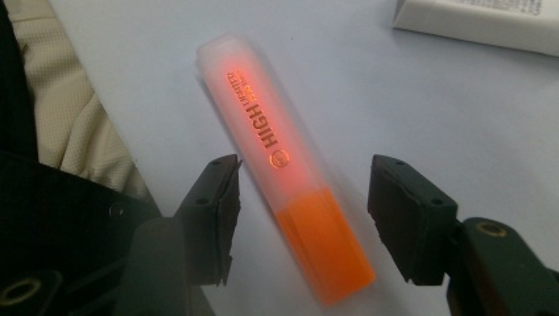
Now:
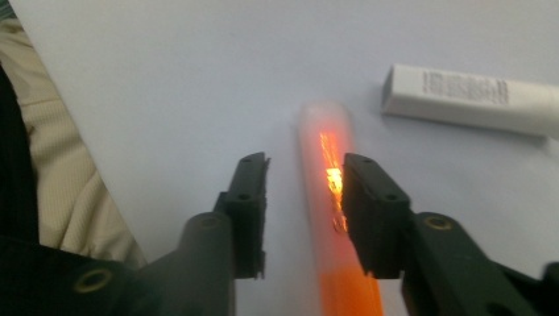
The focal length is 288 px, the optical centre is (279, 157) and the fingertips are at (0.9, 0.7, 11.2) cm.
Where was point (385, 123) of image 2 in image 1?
[395, 38]
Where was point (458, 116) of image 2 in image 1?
[478, 30]
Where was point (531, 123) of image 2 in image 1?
out of view
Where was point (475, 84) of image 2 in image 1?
out of view
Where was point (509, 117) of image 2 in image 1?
[538, 34]
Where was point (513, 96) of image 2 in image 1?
[546, 5]
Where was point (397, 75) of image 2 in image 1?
out of view
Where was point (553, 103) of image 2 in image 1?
out of view
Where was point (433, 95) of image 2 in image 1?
[453, 2]
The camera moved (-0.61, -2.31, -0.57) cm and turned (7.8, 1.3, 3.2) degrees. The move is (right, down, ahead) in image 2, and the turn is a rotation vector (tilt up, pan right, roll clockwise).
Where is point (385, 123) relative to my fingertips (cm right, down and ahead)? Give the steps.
In image 1: (395, 38)
Lens distortion: small
Without the rotation = (395, 38) rotated by (-7.8, -1.3, -3.2) degrees = (377, 77)
Shift in y = 77 - 123 = -46 px
Pixels from centre = 77 - 157 = -80 px
Depth = (focal length * move down - pixels from centre * move ahead) / shift = (288 * (-2.31) - (-80) * (-0.57)) / (-46) = (-665.28 - 45.6) / (-46) = -710.88 / (-46) = 15.5 cm
Right of the camera = (x - centre x) * depth / focal length = (385 - 279) * 15.5 / 288 = 5.7 cm
Down from the camera = (y - centre y) * depth / focal length = (123 - 157) * 15.5 / 288 = -1.8 cm
Offset = (right, down, depth) - fingertips = (5.7, -1.8, 15.5) - (0.9, 0.7, 11.2) = (4.8, -2.5, 4.3) cm
Would the fingertips close on that exact spot? no
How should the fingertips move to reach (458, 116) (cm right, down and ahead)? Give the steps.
In image 1: (478, 30)
Lens distortion: small
Without the rotation = (478, 30) rotated by (-7.8, -1.3, -3.2) degrees = (453, 66)
Shift in y = 66 - 116 = -50 px
Pixels from centre = 66 - 157 = -91 px
Depth = (focal length * move down - pixels from centre * move ahead) / shift = (288 * (-2.31) - (-91) * (-0.57)) / (-50) = (-665.28 - 51.87) / (-50) = -717.15 / (-50) = 14.3 cm
Right of the camera = (x - centre x) * depth / focal length = (458 - 279) * 14.3 / 288 = 8.9 cm
Down from the camera = (y - centre y) * depth / focal length = (116 - 157) * 14.3 / 288 = -2.0 cm
Offset = (right, down, depth) - fingertips = (8.9, -2.0, 14.3) - (0.9, 0.7, 11.2) = (8.0, -2.7, 3.1) cm
Would the fingertips close on that exact spot? no
